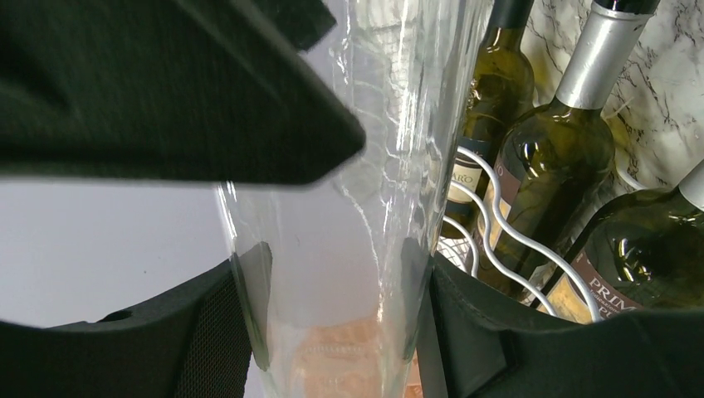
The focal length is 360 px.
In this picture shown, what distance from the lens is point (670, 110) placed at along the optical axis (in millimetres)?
221

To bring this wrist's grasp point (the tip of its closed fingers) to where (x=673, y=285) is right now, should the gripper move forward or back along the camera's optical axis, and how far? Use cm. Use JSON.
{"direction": "forward", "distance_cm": 3.1}

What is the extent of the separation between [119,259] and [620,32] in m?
0.687

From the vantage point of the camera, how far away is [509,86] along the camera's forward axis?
288 mm

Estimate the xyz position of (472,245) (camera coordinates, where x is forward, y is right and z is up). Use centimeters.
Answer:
(35.2, 11.5, -4.2)

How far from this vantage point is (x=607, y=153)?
23.4cm

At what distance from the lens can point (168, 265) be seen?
1.990 feet

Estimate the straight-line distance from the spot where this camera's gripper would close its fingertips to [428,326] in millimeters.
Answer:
57

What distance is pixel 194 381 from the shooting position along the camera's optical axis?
0.243ft

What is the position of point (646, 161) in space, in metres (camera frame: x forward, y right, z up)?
(0.244, 0.199, 0.029)

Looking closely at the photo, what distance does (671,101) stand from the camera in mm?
219

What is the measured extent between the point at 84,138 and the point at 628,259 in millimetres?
235

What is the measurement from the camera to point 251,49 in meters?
0.039

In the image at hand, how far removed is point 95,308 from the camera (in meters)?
0.580

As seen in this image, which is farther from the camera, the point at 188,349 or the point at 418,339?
the point at 418,339

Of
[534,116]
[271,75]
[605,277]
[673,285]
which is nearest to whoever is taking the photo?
[271,75]

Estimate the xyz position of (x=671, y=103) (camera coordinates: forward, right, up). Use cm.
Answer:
(21.9, 19.5, 6.2)

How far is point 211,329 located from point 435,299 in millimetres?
56

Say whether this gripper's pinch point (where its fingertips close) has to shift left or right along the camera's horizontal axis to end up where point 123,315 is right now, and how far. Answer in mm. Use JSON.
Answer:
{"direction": "left", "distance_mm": 43}

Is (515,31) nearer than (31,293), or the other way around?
(515,31)

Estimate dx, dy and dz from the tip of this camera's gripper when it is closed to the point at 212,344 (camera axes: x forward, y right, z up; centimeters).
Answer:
(-6.6, -2.6, -1.4)

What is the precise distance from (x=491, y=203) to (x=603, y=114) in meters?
0.102

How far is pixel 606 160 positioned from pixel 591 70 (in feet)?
0.210

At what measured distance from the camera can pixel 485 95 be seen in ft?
0.972

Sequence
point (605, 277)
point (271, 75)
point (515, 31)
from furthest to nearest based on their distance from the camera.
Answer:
1. point (515, 31)
2. point (605, 277)
3. point (271, 75)

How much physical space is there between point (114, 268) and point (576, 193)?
2.145 ft

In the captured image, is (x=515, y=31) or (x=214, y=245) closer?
(x=515, y=31)
